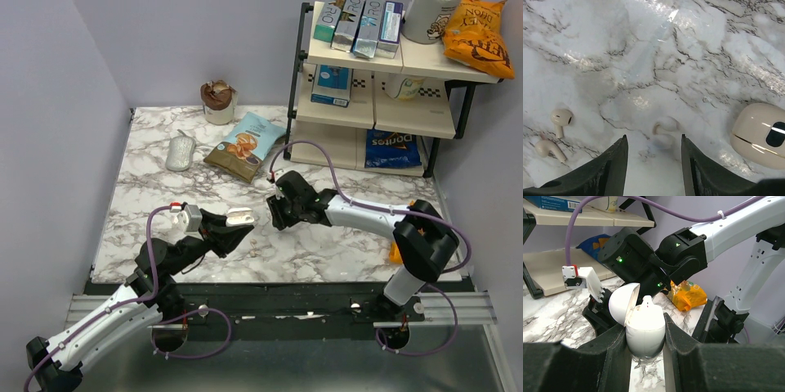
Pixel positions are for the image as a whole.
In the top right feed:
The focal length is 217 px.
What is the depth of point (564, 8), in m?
0.18
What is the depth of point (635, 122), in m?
0.19
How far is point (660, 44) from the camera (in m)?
0.17
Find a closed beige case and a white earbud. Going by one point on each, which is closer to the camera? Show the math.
Closed beige case: pixel (770, 135), depth ≈ 15.3 cm
White earbud: pixel (666, 128), depth ≈ 19.0 cm
Comparison: 15.3 < 19.0
Answer: closed beige case
